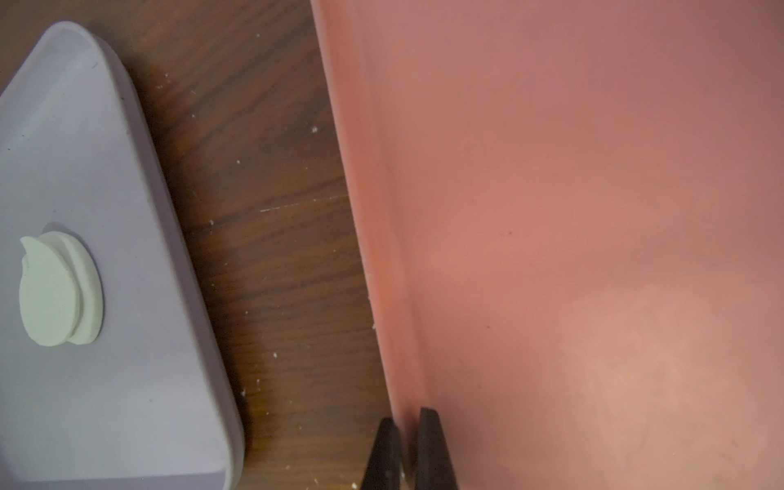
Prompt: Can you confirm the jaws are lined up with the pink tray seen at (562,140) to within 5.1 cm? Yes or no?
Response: No.

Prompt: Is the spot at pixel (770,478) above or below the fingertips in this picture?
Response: Below.

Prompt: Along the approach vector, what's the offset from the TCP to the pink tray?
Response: 2.1 cm.

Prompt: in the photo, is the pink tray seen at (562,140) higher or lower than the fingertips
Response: Higher.

